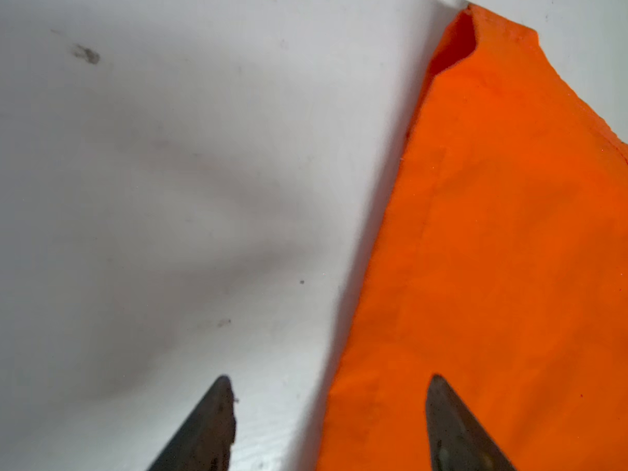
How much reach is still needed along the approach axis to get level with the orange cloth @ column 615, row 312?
The orange cloth @ column 615, row 312: 102mm.
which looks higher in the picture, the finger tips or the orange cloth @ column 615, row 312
The orange cloth @ column 615, row 312 is higher in the picture.
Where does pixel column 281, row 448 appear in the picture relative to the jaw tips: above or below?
Pixel column 281, row 448 appears below the jaw tips in the picture.
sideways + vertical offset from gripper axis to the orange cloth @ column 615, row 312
Move the gripper 184mm to the right and 75mm down.
